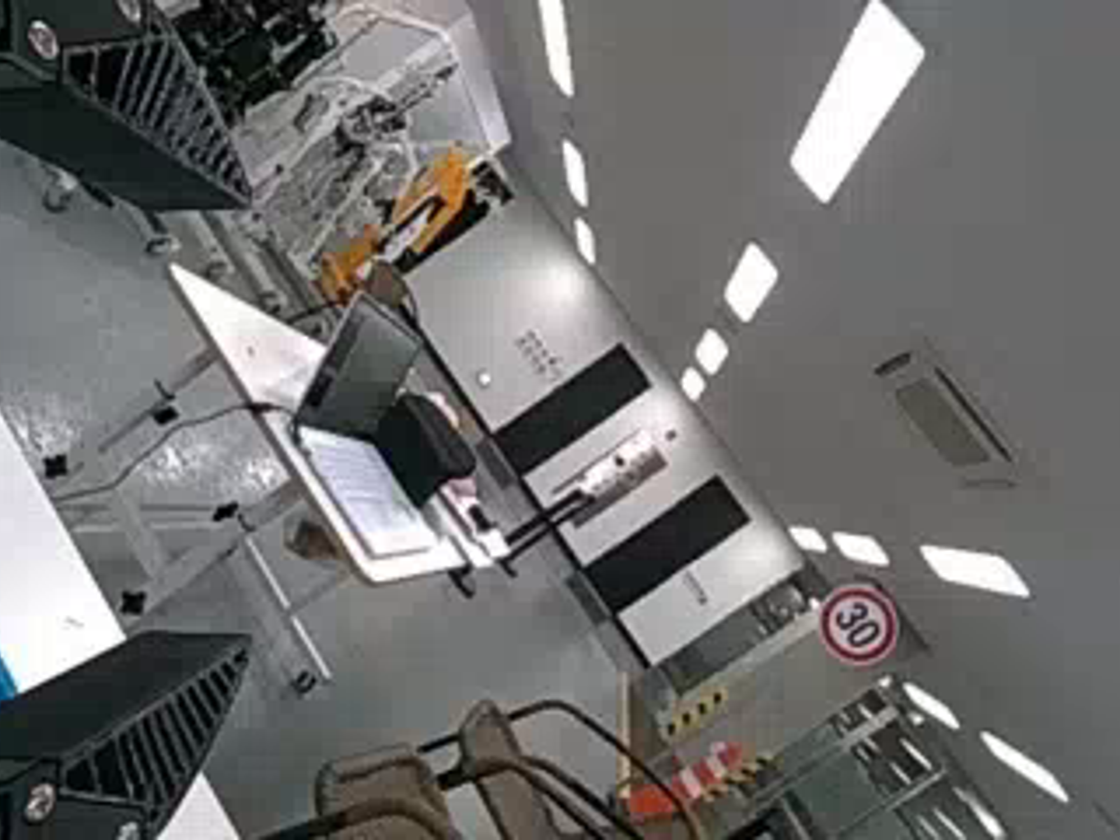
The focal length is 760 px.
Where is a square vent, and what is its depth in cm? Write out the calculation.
Location: (936, 407)
Endpoints: (893, 353), (1008, 489)
Size in the image = sqrt((1008 - 893)^2 + (489 - 353)^2) = 178 px
Real size ≈ 88.9 cm
Distance = focal length * real size / size in the image = 760 * 88.9 / 178 = 379.6 cm
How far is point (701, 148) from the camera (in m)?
4.652
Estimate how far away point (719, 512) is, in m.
9.324
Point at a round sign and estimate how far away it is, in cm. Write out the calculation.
Location: (859, 621)
Endpoints: (859, 586), (859, 666)
Size in the image = 666 - 586 = 80 px
Real size ≈ 47.2 cm
Distance = focal length * real size / size in the image = 760 * 47.2 / 80 = 448.4 cm
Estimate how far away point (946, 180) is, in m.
2.851
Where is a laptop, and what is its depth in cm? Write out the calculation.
Location: (365, 365)
Endpoints: (349, 310), (375, 557)
Size in the image = sqrt((375 - 349)^2 + (557 - 310)^2) = 248 px
Real size ≈ 38.8 cm
Distance = focal length * real size / size in the image = 760 * 38.8 / 248 = 118.9 cm
